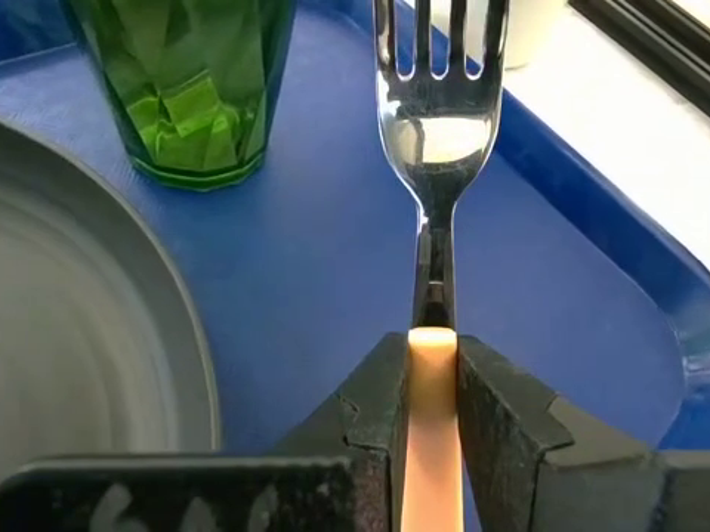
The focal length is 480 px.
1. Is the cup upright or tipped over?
Upright
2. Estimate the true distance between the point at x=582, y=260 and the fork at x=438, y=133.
The real-world distance between the point at x=582, y=260 and the fork at x=438, y=133 is approximately 0.148 meters.
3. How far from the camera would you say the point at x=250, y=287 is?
From the lens, the point at x=250, y=287 is about 0.190 meters away.
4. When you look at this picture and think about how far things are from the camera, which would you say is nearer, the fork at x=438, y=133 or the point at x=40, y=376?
For the fork at x=438, y=133 versus the point at x=40, y=376, closer to the camera is the fork at x=438, y=133.
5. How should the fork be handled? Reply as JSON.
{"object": "fork", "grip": "hold firmly by the handle", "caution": "keep the tines from poking anything"}
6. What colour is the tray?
Blue
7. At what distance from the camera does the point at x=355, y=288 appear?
From where the picture was taken, the point at x=355, y=288 is about 0.198 meters away.
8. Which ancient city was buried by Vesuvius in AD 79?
Pompeii was buried when Mount Vesuvius erupted in AD 79.
